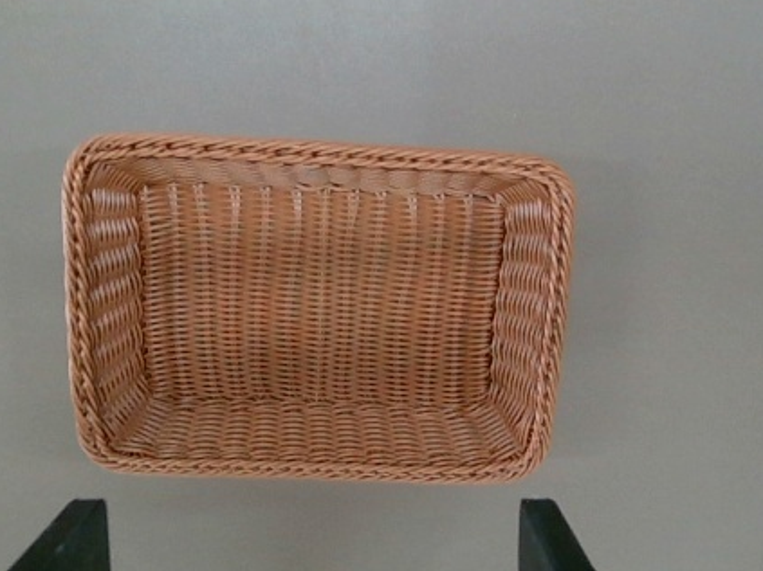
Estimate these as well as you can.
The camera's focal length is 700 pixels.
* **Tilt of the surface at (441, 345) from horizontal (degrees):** 1 degree
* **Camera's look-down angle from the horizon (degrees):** 74 degrees
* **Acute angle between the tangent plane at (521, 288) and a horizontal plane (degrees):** 66 degrees
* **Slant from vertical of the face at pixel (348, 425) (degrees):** 23 degrees
